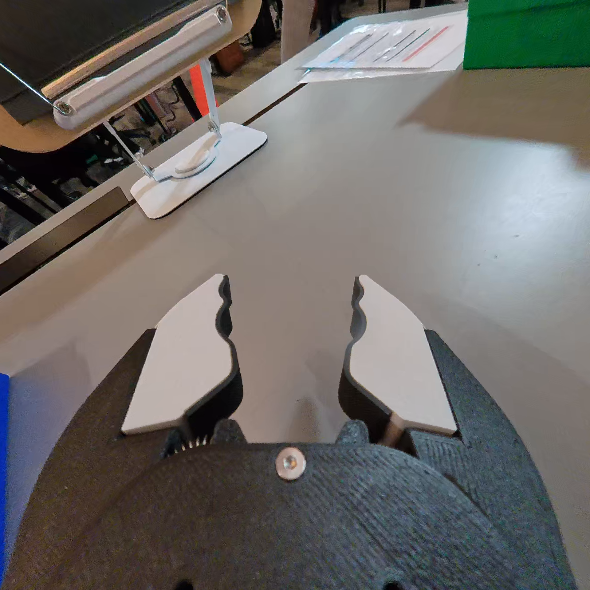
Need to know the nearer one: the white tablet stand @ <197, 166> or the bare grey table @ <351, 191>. the bare grey table
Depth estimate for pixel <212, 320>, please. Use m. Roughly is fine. about 0.09 m
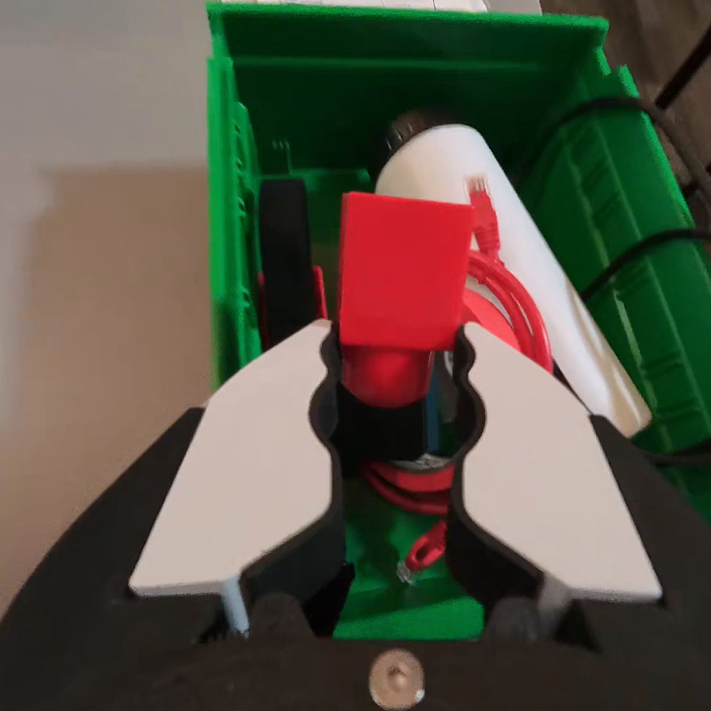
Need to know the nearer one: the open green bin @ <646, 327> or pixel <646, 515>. pixel <646, 515>
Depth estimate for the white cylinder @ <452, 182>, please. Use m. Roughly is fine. about 0.24 m
